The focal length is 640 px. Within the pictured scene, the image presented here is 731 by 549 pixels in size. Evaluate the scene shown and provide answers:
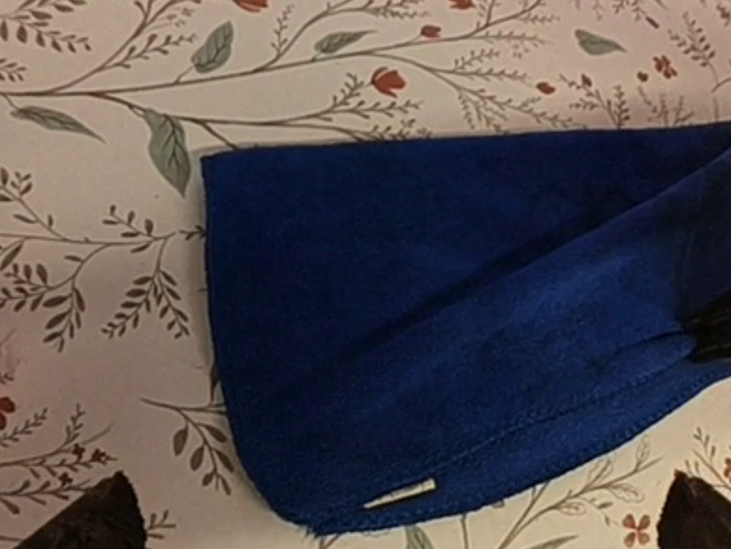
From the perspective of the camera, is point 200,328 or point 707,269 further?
point 707,269

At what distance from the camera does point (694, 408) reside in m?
0.241

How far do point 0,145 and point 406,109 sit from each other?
6.55 inches

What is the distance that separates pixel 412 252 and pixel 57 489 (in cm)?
14.7

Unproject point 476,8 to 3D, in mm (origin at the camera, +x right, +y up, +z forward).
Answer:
(56, 134, 301)

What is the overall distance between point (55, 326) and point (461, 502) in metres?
0.146

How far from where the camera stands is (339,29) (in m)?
0.274

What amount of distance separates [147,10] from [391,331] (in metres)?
0.173

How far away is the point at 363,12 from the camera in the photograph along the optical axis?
0.281 metres

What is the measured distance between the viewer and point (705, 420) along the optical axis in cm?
24.0

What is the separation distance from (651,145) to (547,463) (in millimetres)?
165

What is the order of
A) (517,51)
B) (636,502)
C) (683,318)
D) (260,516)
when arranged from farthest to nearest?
(517,51) → (683,318) → (636,502) → (260,516)

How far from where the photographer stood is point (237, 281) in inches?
8.52

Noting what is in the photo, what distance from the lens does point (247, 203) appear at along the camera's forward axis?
228mm

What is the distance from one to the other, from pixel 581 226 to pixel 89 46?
0.220m

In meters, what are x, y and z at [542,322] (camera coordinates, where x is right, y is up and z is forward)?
(0.064, -0.018, 0.228)

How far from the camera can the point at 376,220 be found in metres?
0.236

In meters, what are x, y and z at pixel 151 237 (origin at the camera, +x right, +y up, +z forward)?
(-0.075, 0.012, 0.217)

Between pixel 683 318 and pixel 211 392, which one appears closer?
pixel 211 392

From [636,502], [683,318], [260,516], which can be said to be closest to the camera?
[260,516]

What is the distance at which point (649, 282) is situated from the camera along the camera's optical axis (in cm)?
24.5

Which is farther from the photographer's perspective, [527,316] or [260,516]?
[527,316]

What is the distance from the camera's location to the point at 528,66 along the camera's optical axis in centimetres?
29.3
